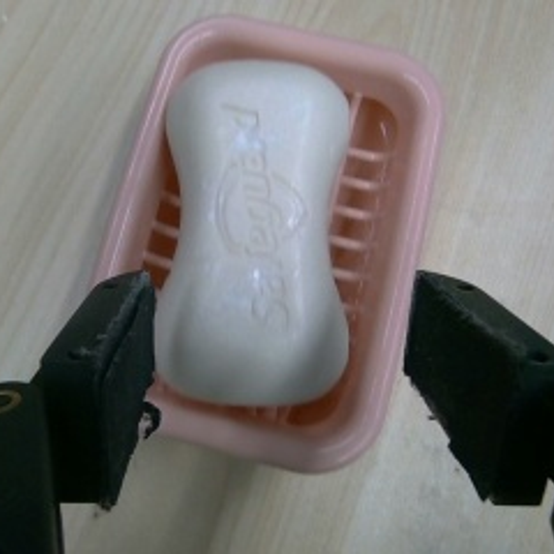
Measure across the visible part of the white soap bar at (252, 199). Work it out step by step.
Actual span ≈ 8.8 cm
Edges: (250, 405), (254, 61)
Span in the image = √((254 − 250)² + (405 − 61)²) = 344 px
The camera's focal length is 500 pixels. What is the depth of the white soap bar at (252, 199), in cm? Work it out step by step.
Distance = focal length × actual span ÷ span in the image = 500 × 8.8 ÷ 344 = 12.8 cm
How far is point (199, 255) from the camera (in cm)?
12.1
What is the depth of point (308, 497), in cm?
15.6
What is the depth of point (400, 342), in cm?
13.5
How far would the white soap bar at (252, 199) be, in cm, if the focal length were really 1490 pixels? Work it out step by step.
Distance = focal length × actual span ÷ span in the image = 1490 × 8.8 ÷ 344 = 38.1 cm
